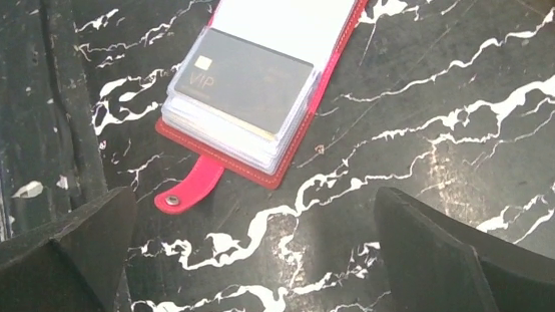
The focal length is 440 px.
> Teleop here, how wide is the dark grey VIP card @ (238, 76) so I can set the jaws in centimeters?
Looks like 5.2 centimetres.
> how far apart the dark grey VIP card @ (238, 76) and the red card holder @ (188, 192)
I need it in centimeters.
About 8.5 centimetres, straight-line.
